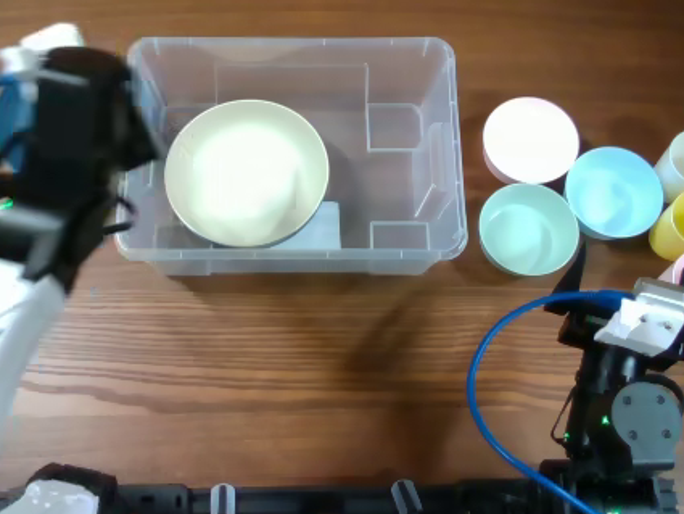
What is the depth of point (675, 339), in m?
0.702
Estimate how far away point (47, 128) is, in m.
0.487
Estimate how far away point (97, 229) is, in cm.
49.3
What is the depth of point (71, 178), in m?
0.500
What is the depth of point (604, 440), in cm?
60.7
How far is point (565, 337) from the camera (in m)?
0.722
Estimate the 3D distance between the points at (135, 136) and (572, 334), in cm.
44.8
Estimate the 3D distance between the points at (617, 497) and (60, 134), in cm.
54.0
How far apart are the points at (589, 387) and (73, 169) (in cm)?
48.8
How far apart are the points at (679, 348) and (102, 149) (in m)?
0.529
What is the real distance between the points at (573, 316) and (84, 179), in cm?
45.8
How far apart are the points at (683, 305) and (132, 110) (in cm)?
55.3
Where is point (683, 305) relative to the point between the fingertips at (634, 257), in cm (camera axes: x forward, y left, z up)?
-1.6, -4.0, -4.7
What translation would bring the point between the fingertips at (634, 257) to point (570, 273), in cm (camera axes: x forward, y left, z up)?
-2.2, 7.3, -1.5
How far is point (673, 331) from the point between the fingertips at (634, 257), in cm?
8.0
